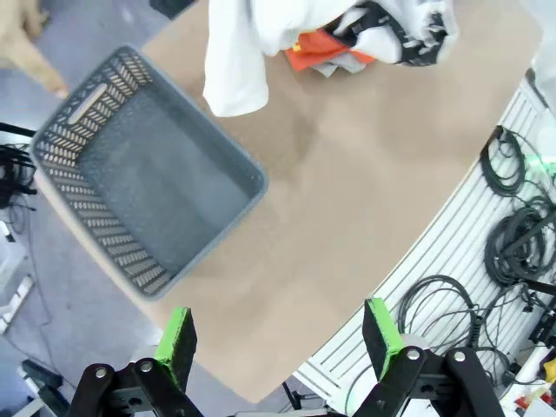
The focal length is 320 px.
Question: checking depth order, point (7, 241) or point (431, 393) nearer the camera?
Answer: Point (431, 393).

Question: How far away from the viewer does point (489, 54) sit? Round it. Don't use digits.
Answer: Fifty-three centimetres.

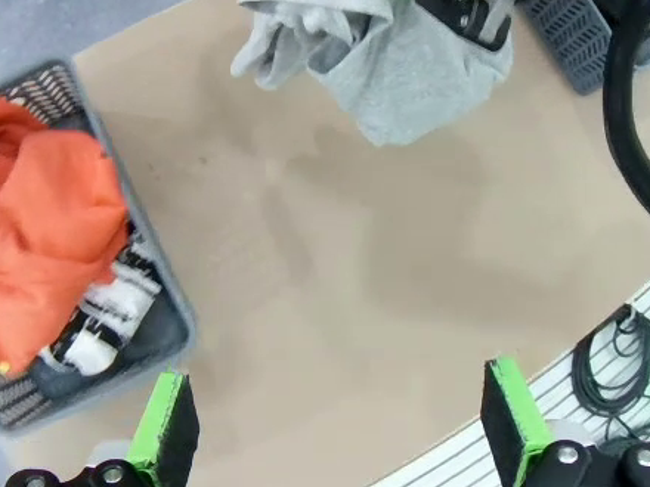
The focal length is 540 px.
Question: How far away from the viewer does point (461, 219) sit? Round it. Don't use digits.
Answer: Sixty centimetres.

